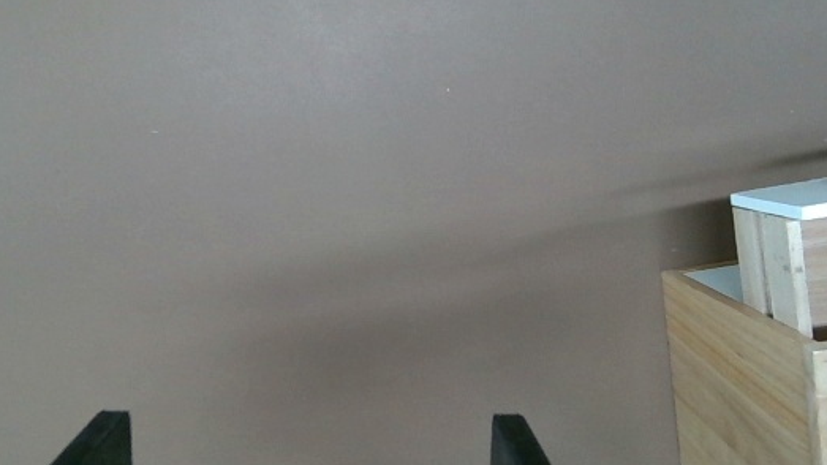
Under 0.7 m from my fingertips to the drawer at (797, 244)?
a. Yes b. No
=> a.
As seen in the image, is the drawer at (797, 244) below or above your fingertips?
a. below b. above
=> b.
